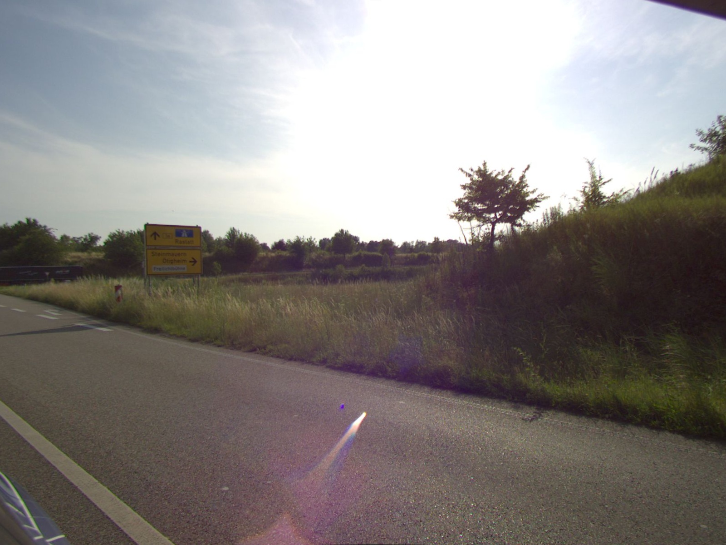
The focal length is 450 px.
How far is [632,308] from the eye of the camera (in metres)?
7.87

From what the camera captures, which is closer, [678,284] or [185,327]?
[678,284]

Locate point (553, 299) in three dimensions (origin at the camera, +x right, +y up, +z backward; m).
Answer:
(3.90, -0.54, -9.14)

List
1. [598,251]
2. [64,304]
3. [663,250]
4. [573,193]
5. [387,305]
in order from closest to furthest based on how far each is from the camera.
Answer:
1. [663,250]
2. [598,251]
3. [387,305]
4. [573,193]
5. [64,304]

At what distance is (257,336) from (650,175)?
12794 millimetres

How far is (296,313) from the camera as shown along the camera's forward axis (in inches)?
496

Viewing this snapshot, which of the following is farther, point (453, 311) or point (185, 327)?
point (185, 327)

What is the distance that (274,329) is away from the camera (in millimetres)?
10700

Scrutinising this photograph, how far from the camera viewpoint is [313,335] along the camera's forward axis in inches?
389

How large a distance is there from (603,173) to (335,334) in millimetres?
9841

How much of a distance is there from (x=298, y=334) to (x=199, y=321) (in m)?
4.04

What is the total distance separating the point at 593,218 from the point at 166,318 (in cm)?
1234

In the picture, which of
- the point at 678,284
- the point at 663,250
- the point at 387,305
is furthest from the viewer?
the point at 387,305

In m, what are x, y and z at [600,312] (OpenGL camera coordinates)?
(4.33, -0.71, -8.07)

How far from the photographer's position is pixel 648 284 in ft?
26.9

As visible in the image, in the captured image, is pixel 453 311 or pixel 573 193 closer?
pixel 453 311

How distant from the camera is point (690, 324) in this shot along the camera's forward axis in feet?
23.5

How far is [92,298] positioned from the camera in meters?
22.2

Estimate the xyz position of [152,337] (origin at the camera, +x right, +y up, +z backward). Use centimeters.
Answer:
(-528, -157, -1157)

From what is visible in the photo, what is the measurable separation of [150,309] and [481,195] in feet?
35.4

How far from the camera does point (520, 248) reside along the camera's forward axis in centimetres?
1158

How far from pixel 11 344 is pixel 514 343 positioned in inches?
432

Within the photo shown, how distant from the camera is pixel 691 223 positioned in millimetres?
8874
